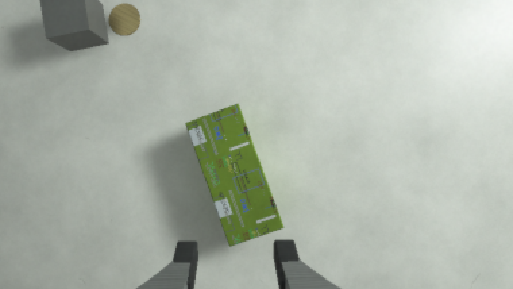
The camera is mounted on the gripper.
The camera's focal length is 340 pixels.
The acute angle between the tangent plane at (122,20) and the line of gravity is 90°.
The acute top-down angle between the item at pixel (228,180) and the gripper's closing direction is 71°.
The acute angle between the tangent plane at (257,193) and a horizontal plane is 0°.
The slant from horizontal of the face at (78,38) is 89°.
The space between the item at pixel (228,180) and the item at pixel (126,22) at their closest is 89 millimetres.
